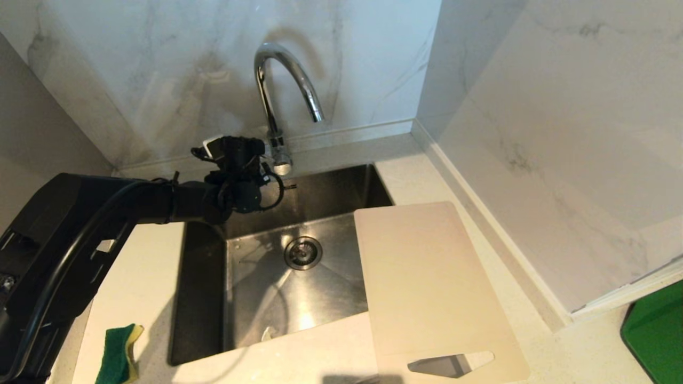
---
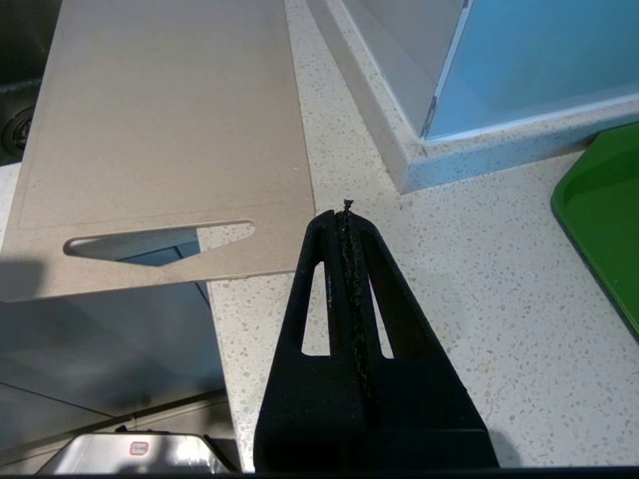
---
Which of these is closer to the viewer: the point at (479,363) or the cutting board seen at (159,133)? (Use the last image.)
point at (479,363)
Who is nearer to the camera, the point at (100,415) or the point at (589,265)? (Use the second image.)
point at (589,265)
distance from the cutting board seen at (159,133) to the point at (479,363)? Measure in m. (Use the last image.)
0.339
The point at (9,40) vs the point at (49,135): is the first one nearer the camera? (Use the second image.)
No
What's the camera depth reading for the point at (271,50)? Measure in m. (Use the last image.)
0.453
